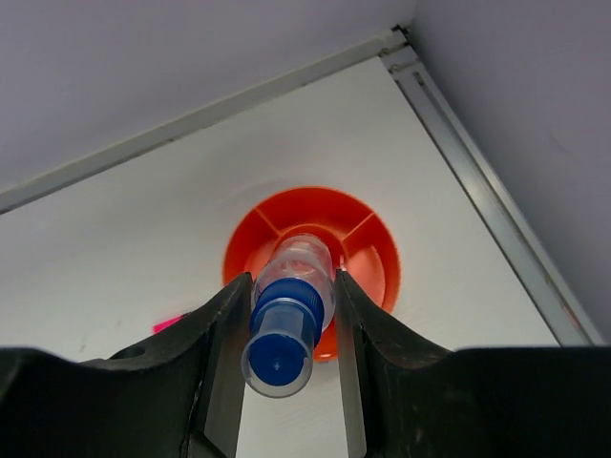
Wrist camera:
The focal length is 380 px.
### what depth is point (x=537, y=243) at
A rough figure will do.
0.42 m

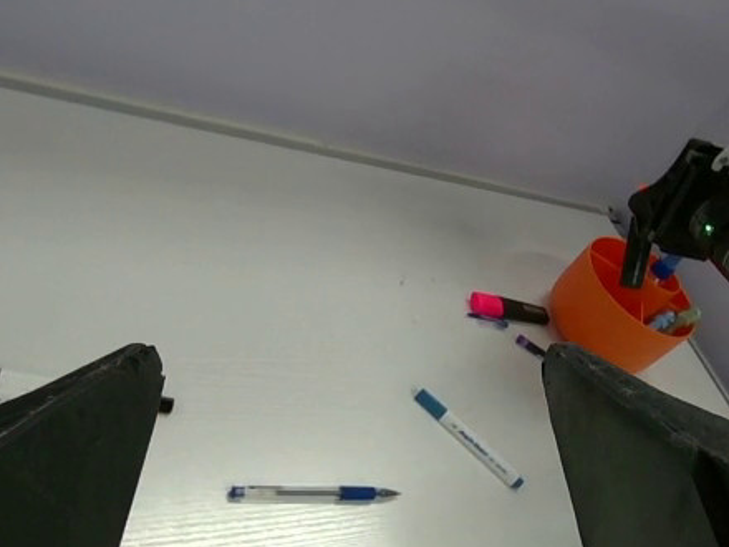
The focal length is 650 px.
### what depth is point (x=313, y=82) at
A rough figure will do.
0.75 m

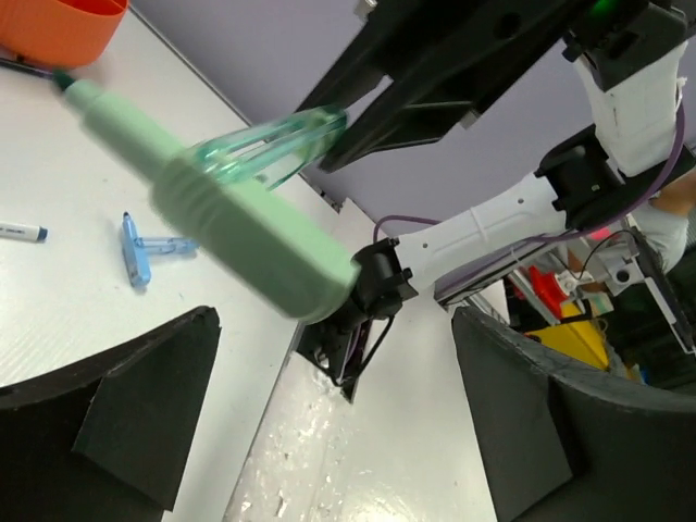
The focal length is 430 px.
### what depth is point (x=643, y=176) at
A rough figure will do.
0.41 m

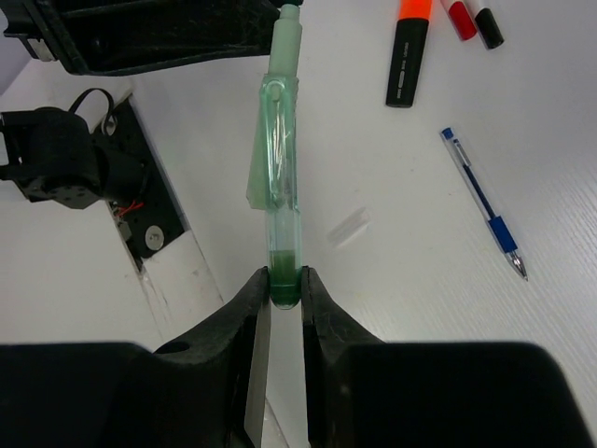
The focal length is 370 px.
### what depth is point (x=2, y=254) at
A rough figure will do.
0.61 m

